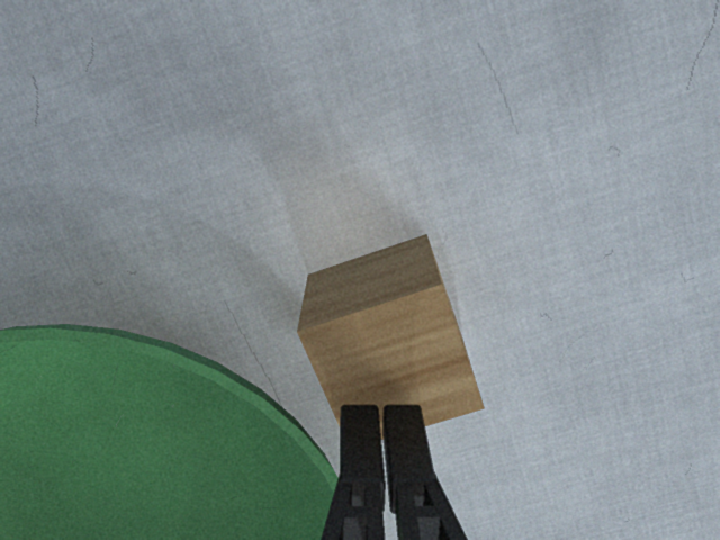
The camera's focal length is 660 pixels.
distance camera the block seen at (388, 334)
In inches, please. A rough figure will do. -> 6
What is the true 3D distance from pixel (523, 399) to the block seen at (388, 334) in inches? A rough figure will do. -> 3
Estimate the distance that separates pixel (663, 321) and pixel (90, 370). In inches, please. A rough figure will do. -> 7
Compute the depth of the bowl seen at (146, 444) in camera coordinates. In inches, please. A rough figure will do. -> 8
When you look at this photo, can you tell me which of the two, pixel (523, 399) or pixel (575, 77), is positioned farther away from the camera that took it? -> pixel (523, 399)
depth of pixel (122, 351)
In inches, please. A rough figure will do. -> 7
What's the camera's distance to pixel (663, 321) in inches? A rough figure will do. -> 8
